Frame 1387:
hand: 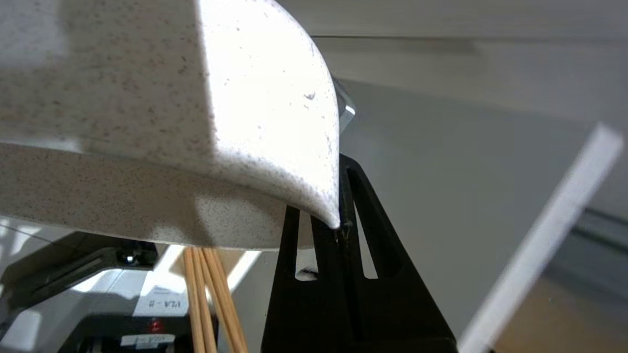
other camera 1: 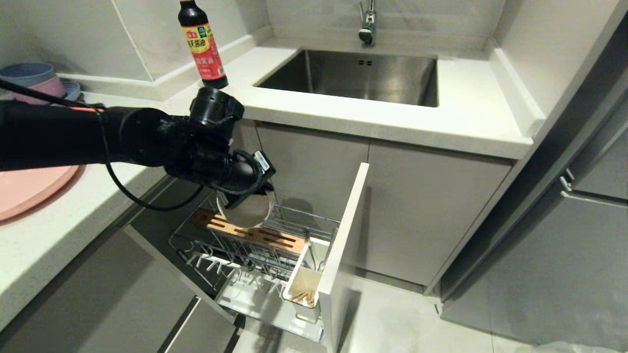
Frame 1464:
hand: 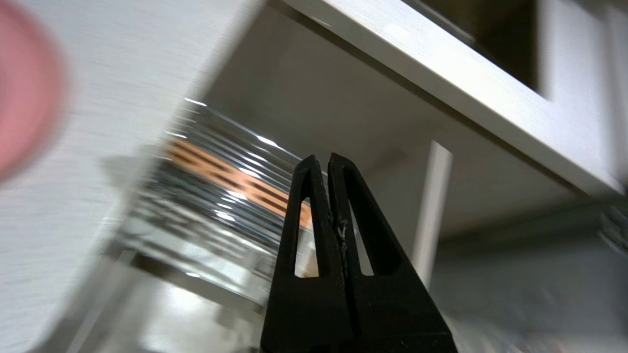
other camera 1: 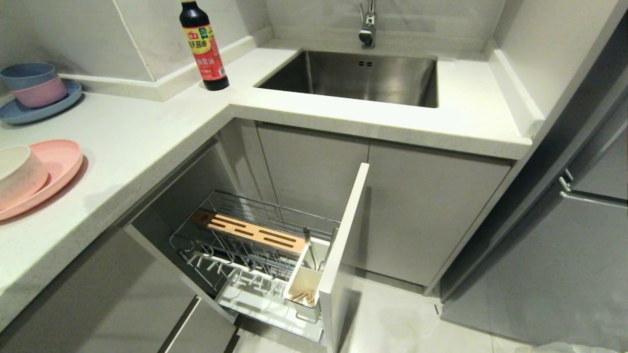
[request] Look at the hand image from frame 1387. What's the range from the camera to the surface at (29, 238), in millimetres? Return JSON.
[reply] {"value_mm": 664}
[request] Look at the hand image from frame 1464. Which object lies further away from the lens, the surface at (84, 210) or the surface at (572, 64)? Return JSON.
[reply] {"value": "surface at (572, 64)"}
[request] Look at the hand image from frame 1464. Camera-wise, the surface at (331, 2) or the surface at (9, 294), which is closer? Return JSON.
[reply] {"value": "surface at (9, 294)"}
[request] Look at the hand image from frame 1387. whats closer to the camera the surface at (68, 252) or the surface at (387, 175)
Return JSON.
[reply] {"value": "surface at (387, 175)"}
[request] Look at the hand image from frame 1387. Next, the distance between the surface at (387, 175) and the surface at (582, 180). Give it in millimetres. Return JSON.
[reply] {"value_mm": 135}
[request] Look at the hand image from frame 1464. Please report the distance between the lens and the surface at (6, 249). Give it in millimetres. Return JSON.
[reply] {"value_mm": 281}
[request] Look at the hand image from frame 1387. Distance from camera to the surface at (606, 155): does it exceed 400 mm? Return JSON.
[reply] {"value": false}
